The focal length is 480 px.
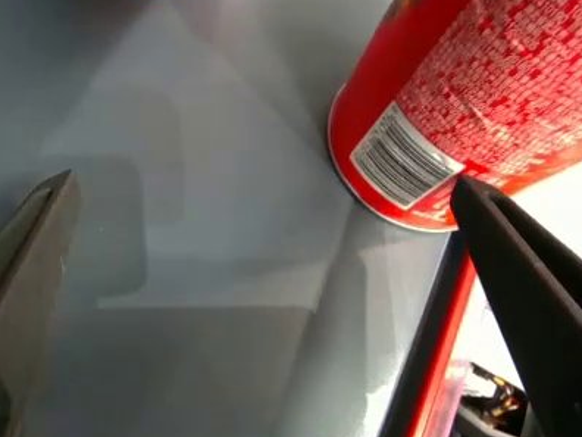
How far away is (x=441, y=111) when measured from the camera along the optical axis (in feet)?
0.382

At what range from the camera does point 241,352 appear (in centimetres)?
14.0

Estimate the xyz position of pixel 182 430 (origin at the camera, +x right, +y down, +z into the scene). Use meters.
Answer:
(-0.030, 0.058, 0.131)

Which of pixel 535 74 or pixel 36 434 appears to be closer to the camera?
pixel 535 74

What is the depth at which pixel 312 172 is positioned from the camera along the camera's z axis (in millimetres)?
161

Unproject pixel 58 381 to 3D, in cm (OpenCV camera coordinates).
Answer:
(-6.5, 4.5, 12.8)

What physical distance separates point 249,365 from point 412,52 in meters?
0.093

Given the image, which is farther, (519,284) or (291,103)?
(291,103)

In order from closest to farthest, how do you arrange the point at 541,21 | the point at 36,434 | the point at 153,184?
the point at 541,21 < the point at 36,434 < the point at 153,184

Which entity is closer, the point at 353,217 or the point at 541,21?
the point at 541,21

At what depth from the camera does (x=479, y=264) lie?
0.391 ft

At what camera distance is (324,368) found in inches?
5.65

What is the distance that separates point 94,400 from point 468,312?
0.118 meters

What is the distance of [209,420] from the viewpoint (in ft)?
0.435

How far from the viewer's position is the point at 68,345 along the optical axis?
13.1 centimetres

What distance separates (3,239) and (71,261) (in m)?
0.050

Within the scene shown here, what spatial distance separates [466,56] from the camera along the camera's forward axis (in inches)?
4.04

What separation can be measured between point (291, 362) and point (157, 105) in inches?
3.66

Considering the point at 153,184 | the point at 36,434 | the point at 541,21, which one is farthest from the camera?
the point at 153,184

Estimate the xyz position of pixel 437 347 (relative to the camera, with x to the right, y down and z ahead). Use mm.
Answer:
(45, 40, 157)

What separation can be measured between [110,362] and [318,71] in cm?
11.8

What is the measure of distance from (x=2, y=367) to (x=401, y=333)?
115mm

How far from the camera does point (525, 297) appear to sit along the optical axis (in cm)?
10.2
